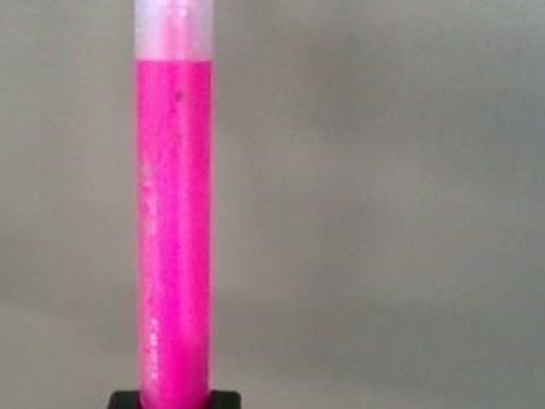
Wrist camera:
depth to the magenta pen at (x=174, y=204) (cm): 12.9
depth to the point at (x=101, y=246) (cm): 22.7
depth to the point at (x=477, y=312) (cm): 24.5
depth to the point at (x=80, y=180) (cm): 21.8
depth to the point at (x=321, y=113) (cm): 21.5
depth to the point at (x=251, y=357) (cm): 24.6
